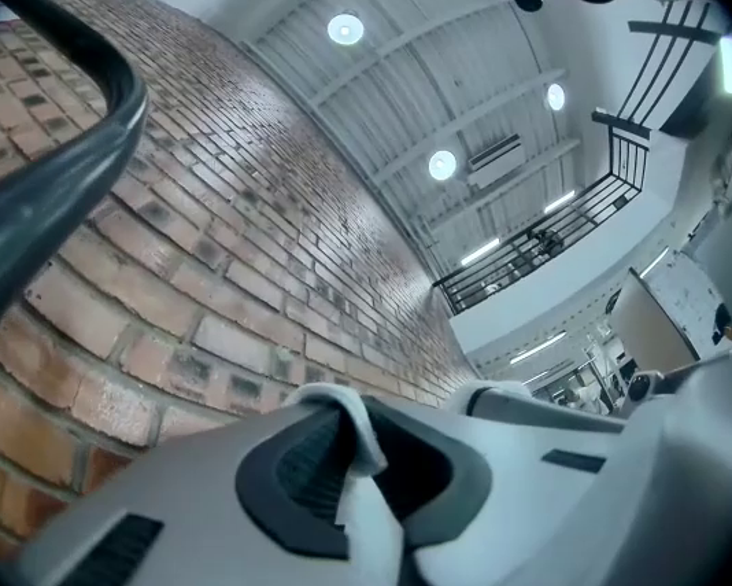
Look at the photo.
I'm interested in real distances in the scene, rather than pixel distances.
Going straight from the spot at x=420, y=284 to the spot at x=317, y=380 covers 2.07 m.
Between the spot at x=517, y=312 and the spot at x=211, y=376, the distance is 3.38 m.
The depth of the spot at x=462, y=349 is 2.90 m.
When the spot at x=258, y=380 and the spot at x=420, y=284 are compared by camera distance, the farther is the spot at x=420, y=284.
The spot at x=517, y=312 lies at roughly 2.61 m from the camera.
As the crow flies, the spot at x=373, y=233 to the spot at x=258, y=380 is 1.40 m.
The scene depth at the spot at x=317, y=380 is 0.35 m.
